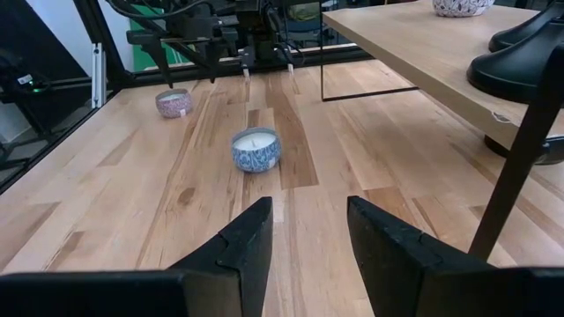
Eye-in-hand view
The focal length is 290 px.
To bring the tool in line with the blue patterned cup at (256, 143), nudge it left.
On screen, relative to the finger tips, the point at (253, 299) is lower.
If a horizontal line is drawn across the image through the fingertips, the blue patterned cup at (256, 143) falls above it.
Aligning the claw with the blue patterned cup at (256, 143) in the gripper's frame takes 5.1 cm left and 5.3 cm down.
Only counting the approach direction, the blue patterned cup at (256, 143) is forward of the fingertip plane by 24.5 cm.
